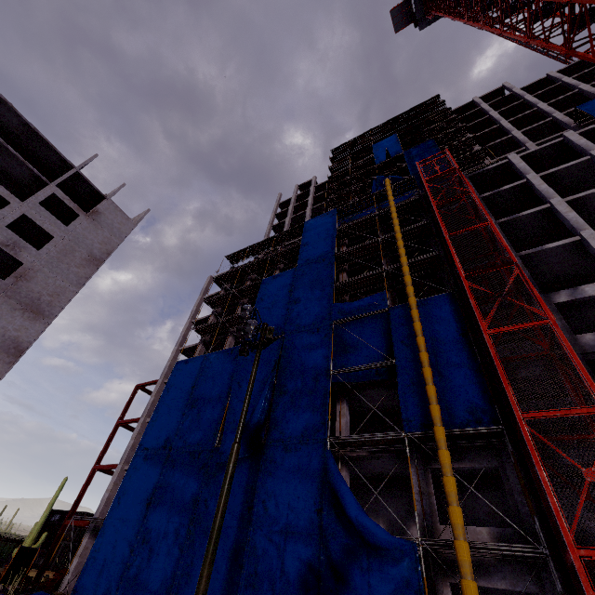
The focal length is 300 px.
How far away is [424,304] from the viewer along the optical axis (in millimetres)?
18359

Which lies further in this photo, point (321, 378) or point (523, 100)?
point (523, 100)

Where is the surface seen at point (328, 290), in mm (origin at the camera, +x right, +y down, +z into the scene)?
(2490, -557, 23781)

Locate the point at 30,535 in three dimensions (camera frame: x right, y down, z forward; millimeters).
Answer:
(-19078, 17021, 21234)

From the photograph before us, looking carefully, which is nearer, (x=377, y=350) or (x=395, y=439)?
(x=395, y=439)

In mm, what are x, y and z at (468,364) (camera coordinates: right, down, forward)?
(8431, 3331, 14703)

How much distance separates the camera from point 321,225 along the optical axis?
31453 millimetres

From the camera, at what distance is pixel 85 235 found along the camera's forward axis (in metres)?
31.5

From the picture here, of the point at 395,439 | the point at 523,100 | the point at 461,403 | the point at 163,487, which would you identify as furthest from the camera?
the point at 523,100

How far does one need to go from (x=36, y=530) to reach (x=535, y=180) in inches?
1782

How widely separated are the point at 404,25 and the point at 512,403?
191 ft

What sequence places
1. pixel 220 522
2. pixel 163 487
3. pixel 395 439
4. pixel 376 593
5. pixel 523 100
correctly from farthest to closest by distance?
pixel 523 100, pixel 163 487, pixel 395 439, pixel 376 593, pixel 220 522

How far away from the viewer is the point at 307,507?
14.1 m

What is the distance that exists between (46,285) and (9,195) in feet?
27.9

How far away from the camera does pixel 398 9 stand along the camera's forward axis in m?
45.0

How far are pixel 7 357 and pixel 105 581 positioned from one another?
703 inches

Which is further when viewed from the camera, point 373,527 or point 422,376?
point 422,376

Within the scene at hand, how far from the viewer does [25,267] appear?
26.2 m

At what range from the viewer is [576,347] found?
14586 millimetres

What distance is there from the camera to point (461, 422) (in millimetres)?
13219

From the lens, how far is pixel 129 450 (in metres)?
25.8

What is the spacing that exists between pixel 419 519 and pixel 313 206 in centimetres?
4433

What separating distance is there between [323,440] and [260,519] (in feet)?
15.7
